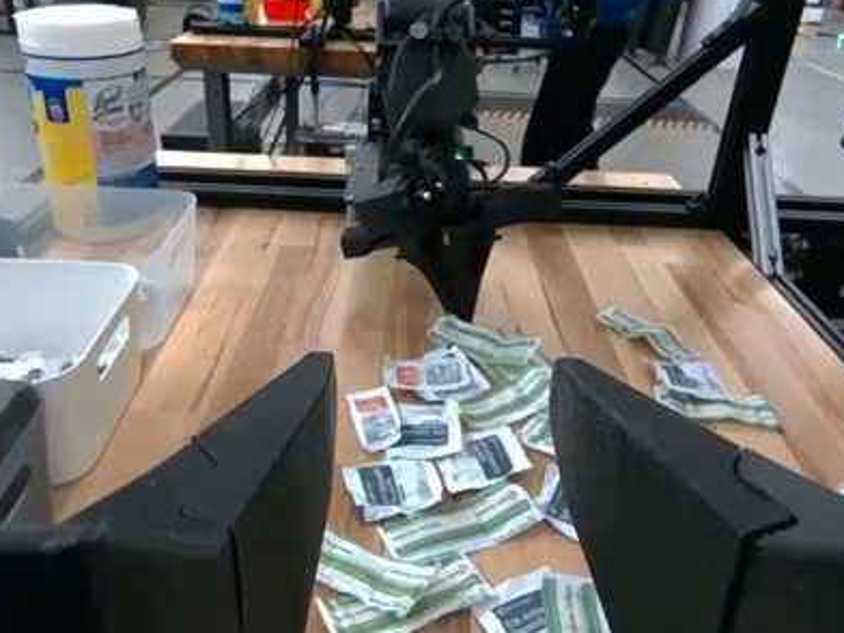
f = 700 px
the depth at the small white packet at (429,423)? 46.3 cm
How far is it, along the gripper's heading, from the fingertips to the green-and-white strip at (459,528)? 22.0 cm
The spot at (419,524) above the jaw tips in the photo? no
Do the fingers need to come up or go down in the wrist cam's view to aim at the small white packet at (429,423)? down
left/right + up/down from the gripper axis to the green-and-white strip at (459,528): right 2.6 cm / down 20.8 cm
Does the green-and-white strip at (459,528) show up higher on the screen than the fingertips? no
